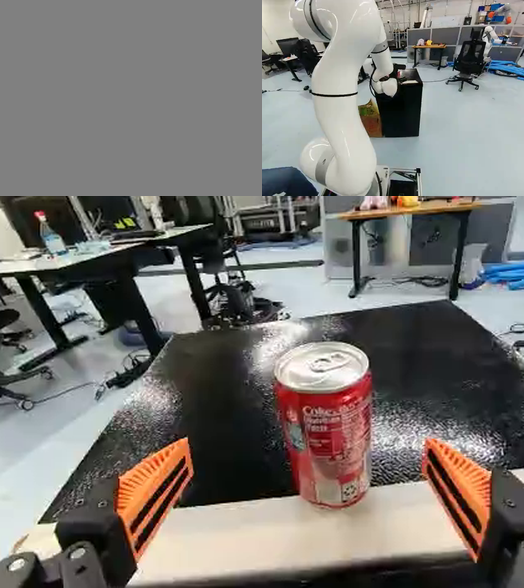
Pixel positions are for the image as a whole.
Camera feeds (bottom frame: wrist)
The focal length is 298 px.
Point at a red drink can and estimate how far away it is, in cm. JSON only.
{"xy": [324, 425], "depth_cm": 16.4}
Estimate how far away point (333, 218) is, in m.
3.01
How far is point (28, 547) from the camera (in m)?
0.21
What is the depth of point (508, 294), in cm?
246.9
